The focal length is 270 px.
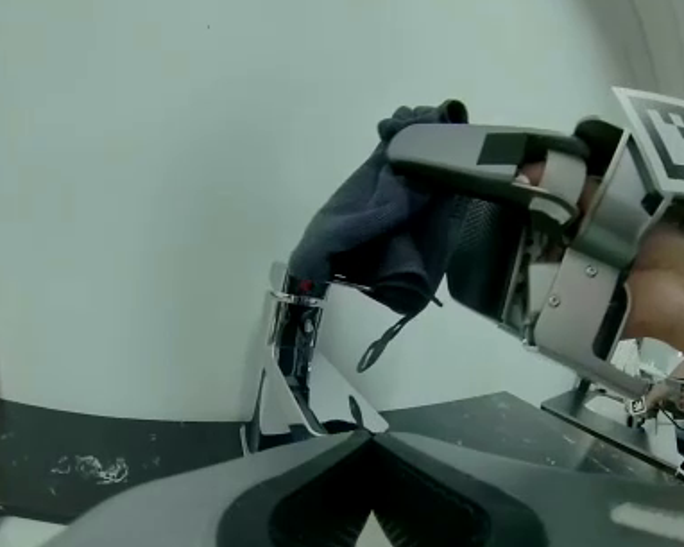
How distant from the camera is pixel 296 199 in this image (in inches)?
10.58

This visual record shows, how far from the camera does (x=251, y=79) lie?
0.231m

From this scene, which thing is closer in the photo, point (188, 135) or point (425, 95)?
point (188, 135)

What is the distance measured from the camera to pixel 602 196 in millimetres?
83

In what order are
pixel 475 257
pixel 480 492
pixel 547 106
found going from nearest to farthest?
pixel 480 492
pixel 475 257
pixel 547 106

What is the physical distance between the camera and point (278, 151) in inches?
9.99

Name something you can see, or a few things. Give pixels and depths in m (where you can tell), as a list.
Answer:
- cloth [366, 230]
- faucet [290, 372]: 0.191 m

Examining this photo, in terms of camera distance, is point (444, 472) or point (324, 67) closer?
point (444, 472)

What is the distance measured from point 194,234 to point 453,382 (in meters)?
0.424

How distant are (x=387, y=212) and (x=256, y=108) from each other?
0.187 metres

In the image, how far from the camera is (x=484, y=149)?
0.120 meters

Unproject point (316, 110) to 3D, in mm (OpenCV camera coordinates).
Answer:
(-29, -170, 264)

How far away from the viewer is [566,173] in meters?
0.102

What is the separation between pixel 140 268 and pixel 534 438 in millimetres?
520

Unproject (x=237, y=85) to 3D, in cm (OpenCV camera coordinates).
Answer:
(-10.0, -17.8, 22.6)

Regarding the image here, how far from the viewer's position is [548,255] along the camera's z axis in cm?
12.4

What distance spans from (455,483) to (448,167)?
0.449ft

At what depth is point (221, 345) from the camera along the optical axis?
0.247 meters
